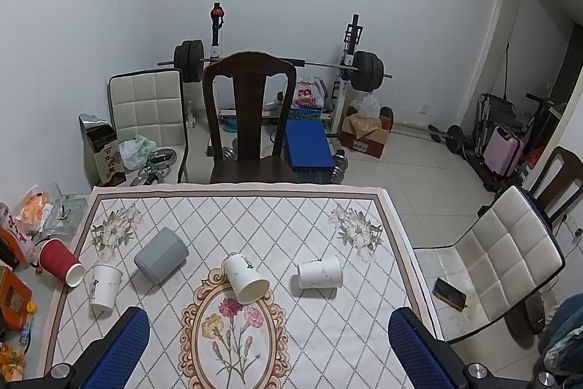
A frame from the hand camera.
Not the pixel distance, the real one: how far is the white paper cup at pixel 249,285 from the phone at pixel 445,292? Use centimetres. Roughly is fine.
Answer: Roughly 86 cm.
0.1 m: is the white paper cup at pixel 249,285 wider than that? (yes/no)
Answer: No.
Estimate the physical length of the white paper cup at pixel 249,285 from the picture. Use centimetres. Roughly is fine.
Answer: Roughly 11 cm.
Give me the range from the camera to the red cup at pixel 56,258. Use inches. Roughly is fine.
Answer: Roughly 21 in.
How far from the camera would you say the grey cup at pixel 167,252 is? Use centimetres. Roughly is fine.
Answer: Roughly 58 cm.
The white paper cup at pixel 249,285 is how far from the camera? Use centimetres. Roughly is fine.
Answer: Roughly 55 cm.
